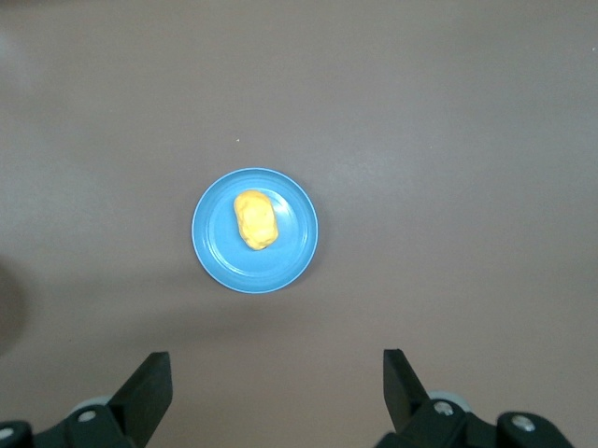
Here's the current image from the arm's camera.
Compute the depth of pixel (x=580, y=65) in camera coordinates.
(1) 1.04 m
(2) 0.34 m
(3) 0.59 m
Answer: 3
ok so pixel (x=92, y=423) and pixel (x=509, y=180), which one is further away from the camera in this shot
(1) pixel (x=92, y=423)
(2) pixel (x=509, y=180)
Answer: 2
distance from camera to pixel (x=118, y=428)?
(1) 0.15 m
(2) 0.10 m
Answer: 2
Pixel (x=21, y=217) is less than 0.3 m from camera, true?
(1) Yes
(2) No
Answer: 2
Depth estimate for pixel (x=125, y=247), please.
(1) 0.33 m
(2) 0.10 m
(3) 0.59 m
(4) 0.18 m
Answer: 3
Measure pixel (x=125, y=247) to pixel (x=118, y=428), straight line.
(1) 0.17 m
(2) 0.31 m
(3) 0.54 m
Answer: 3
